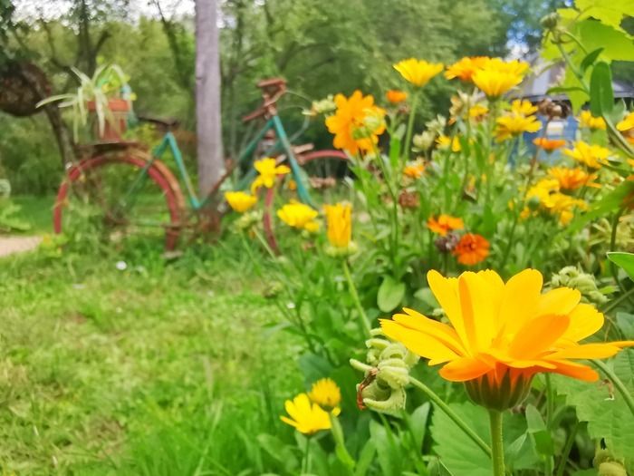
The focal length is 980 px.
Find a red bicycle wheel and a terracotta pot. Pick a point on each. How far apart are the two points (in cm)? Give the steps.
Red bicycle wheel: pixel (120, 200), depth ≈ 488.0 cm
Terracotta pot: pixel (112, 122), depth ≈ 470.5 cm
Gap in the image plane ≈ 36.7 cm
Depth gap = 488.0 - 470.5 = 17.5 cm
Distance = √(gap in the image plane² + depth gap²) = √(36.7² + 17.5²) = 40.7 cm
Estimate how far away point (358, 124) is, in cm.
228.3
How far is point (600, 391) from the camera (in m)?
1.717
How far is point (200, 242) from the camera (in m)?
4.878
